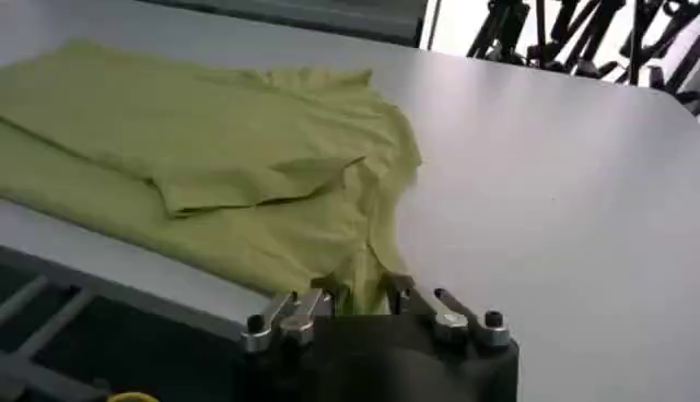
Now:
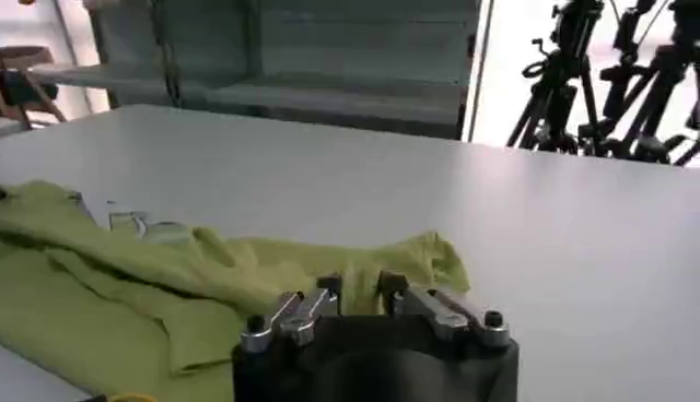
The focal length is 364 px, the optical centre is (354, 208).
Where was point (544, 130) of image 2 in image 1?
[496, 50]
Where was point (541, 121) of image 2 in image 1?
[495, 41]
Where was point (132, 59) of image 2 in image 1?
out of view
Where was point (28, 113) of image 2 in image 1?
out of view
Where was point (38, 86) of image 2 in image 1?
out of view
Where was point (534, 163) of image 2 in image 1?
[486, 72]
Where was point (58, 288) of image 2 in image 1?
[39, 156]
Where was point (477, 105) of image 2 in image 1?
[436, 21]
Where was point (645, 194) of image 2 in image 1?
[570, 101]
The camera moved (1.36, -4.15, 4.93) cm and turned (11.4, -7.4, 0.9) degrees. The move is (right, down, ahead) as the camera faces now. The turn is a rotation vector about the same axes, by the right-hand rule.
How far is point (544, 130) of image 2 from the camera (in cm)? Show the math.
In image 1: (496, 50)
Lens distortion: small
With the camera's turn undone = (496, 50) rotated by (-11.4, 7.4, -0.9) degrees = (540, 121)
Shift in y = 121 - 130 = -9 px, too small to triangulate
Depth: about 99.7 cm
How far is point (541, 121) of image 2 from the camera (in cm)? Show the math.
In image 1: (495, 41)
Lens distortion: small
With the camera's turn undone = (495, 41) rotated by (-11.4, 7.4, -0.9) degrees = (538, 113)
Shift in y = 113 - 121 = -8 px, too small to triangulate
Depth: about 101.0 cm
